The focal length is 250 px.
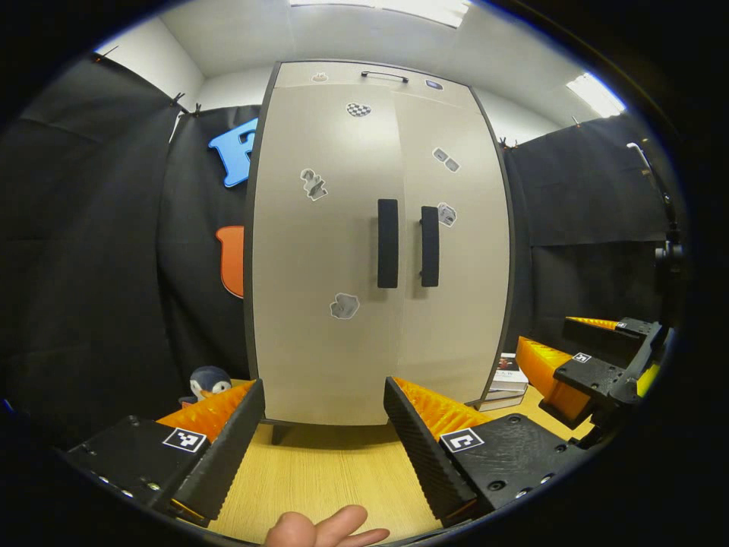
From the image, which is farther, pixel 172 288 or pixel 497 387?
pixel 172 288

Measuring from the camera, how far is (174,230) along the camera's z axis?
683 millimetres

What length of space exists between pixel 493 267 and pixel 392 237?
222mm

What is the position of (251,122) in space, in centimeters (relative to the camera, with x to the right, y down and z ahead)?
(-46.0, -75.9, 78.2)

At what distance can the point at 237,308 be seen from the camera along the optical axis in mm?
799

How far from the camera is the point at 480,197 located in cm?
39.2

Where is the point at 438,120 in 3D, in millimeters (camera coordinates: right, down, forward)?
(154, -330, 364)

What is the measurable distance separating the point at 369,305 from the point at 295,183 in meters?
0.24

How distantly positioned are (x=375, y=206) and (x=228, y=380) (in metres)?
0.53

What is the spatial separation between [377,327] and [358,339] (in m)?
0.04

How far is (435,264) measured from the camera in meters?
0.36

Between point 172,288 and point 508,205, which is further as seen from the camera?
point 172,288

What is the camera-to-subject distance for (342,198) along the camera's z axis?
340 millimetres

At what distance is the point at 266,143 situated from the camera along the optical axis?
13.15 inches

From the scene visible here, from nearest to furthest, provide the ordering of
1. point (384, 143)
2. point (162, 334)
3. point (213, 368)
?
1. point (384, 143)
2. point (213, 368)
3. point (162, 334)

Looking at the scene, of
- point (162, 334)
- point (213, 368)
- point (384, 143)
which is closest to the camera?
point (384, 143)

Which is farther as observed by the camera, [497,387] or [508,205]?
[497,387]

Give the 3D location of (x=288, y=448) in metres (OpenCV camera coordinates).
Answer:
(-0.158, 0.461, 0.401)

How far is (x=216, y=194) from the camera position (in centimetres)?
77.0

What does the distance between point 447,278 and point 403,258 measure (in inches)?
3.90

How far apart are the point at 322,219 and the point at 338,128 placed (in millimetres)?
183

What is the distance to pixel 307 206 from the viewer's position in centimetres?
34.0

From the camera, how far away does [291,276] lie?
1.139 ft
